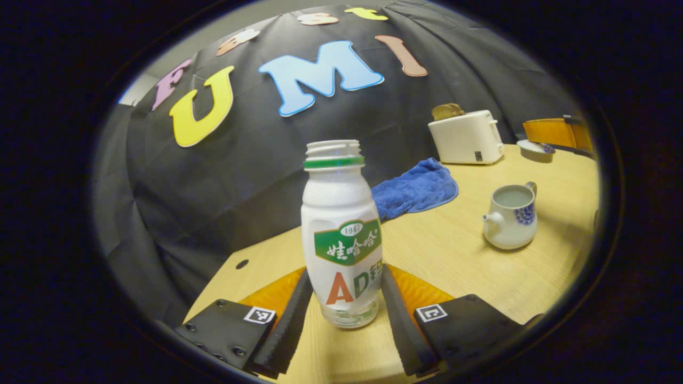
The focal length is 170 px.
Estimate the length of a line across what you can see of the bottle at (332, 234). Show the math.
Physical span ≈ 4.7 cm
Edge pixels: (302, 238), (380, 230)
Span in pixels = √((380 − 302)² + (238 − 230)²) = 78 px
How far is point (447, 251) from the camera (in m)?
0.203
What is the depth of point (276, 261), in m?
0.399
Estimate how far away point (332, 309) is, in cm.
10.1
